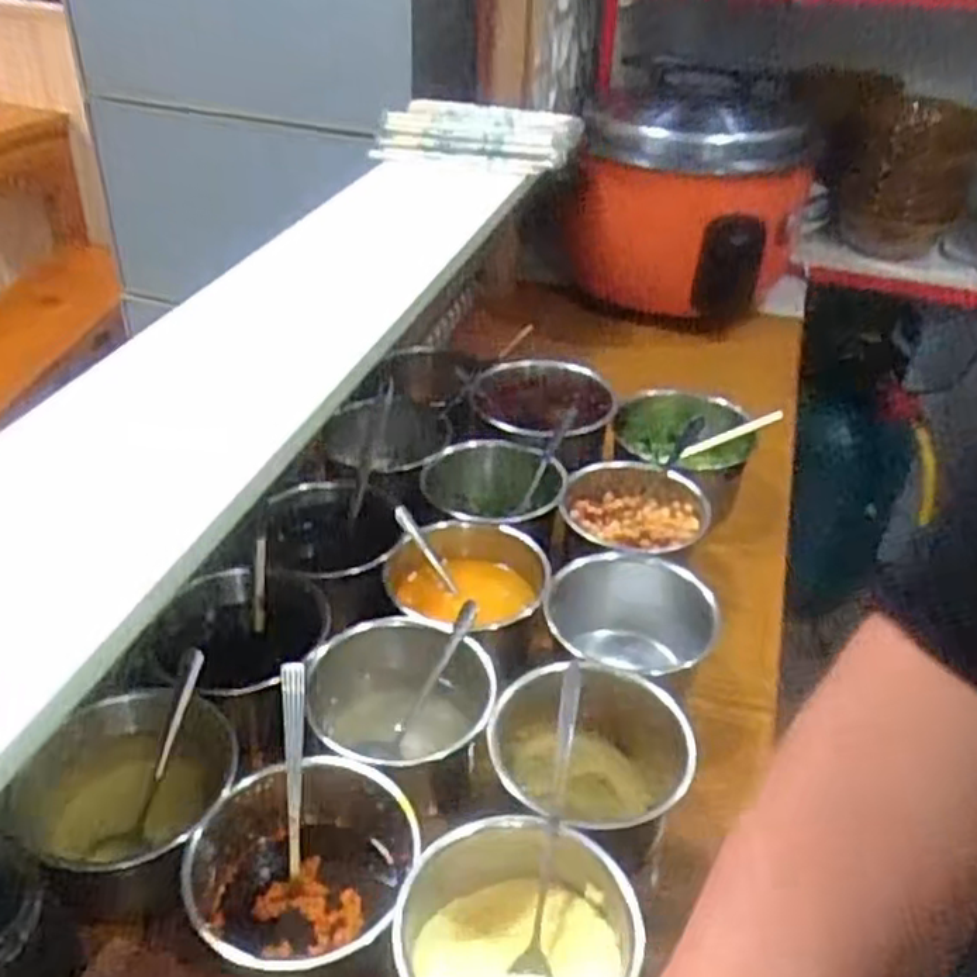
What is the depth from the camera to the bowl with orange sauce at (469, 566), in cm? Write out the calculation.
Opposite edges: (382, 574), (549, 574)
Real size parallel to the image plane: about 13.9 cm
Size in the image = 549 - 382 = 167 px
Focal length: about 930 px
Distance = focal length * real size / size in the image = 930 * 13.9 / 167 = 77.4 cm
